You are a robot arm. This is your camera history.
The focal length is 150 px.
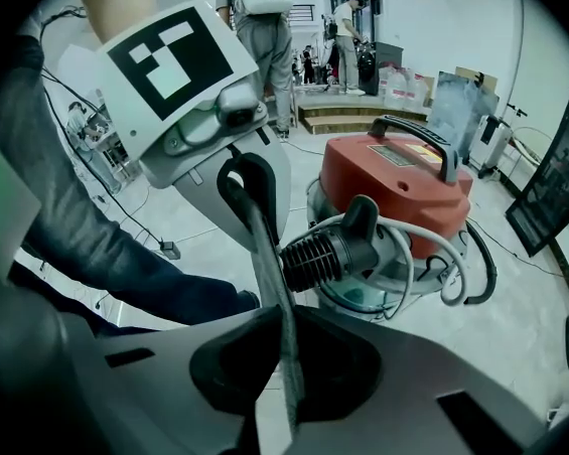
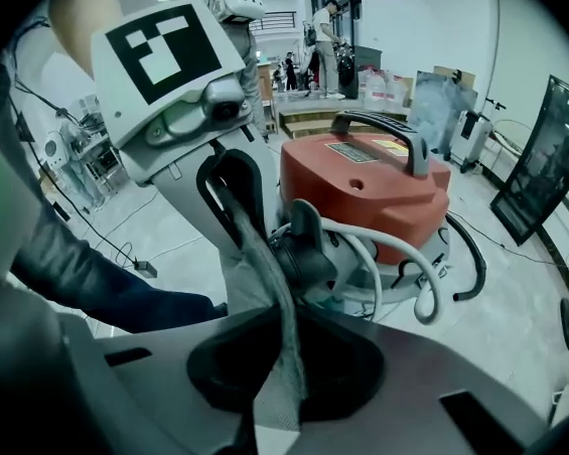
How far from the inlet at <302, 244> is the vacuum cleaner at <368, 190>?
About 0.070 metres.
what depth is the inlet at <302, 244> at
About 0.128 metres.
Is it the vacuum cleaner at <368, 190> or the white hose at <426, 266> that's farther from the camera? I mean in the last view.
The vacuum cleaner.
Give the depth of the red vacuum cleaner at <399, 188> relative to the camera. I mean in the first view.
About 0.119 metres.
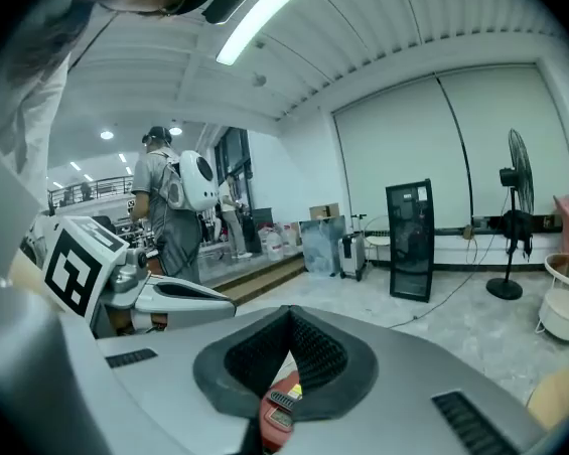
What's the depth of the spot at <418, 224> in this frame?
About 1.015 metres.
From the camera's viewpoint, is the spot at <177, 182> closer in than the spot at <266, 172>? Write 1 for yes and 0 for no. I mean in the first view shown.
1
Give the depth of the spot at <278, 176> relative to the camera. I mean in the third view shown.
About 3.315 metres.
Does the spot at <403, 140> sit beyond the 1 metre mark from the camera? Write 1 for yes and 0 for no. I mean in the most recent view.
1
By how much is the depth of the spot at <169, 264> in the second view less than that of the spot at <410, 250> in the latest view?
0.452 metres.
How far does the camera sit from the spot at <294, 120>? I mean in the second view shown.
About 1.543 metres.
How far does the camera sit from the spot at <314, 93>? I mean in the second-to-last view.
About 2.205 metres.
